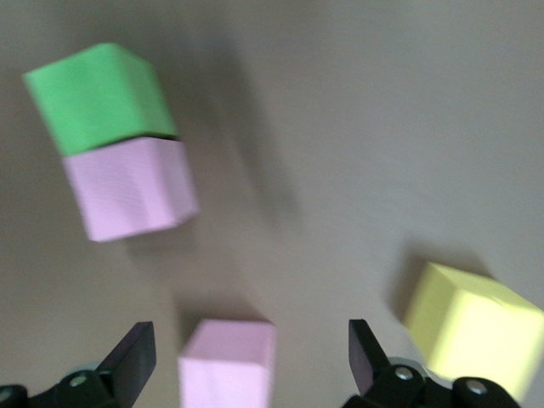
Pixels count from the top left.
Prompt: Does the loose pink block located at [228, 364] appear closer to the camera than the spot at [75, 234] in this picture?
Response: yes

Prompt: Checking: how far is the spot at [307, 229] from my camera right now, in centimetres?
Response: Close to 27.7 cm.

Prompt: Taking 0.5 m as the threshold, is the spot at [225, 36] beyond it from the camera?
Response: no

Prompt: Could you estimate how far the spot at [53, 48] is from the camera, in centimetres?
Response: The camera is 27.0 cm from the spot at [53, 48].

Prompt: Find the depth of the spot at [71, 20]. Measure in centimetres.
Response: I'd estimate 26.5 cm.

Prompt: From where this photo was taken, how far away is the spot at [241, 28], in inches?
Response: About 10.1 in.

